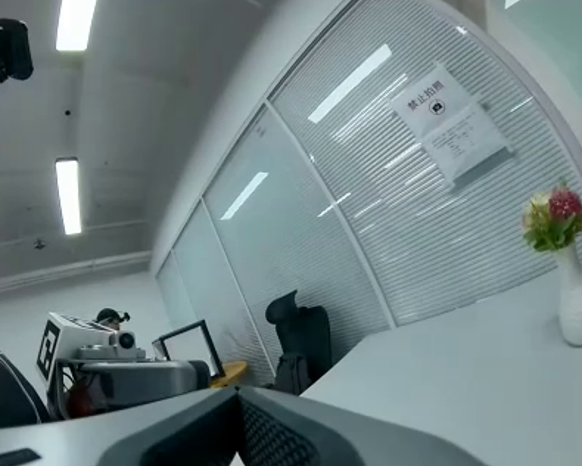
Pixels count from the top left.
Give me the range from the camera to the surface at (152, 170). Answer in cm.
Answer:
The depth is 301 cm.
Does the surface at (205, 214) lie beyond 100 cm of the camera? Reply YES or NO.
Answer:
YES.
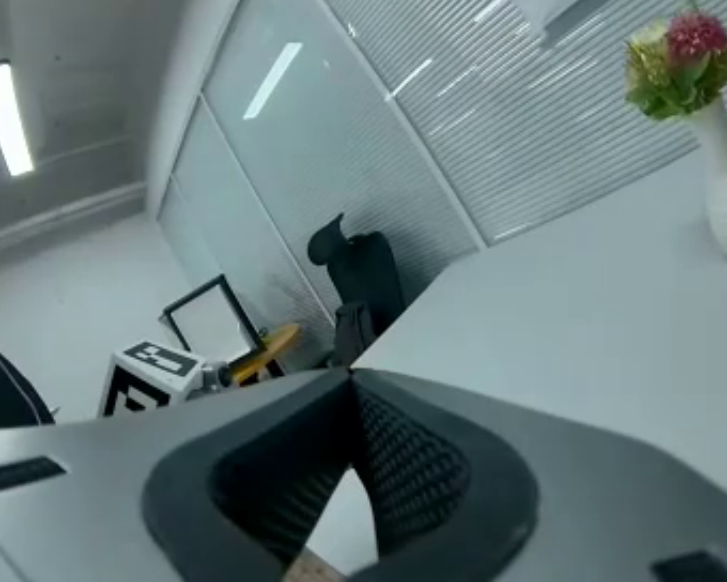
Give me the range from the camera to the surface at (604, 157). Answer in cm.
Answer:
The depth is 76 cm.
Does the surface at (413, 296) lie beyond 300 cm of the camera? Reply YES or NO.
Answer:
NO.
